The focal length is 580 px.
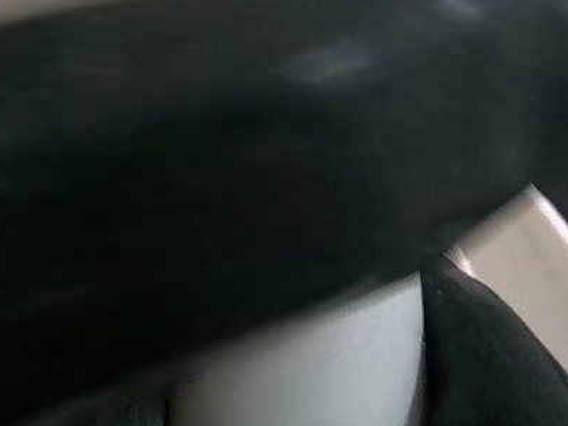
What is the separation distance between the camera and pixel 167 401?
68 millimetres

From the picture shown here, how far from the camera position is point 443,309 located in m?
0.07

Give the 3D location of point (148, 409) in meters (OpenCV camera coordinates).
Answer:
(-0.016, 0.023, 0.064)

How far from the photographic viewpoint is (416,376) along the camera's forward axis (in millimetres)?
69

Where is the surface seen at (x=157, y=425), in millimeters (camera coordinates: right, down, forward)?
(-15, 25, 67)

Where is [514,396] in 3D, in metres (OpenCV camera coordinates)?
(0.024, 0.019, 0.061)

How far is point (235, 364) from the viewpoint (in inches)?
2.55

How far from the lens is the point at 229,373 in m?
0.07

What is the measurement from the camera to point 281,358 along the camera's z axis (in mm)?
64

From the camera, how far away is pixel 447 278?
0.245ft

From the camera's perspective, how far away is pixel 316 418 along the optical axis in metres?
0.06

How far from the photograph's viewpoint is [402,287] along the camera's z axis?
0.07 metres

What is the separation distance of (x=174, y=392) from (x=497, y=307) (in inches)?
1.60
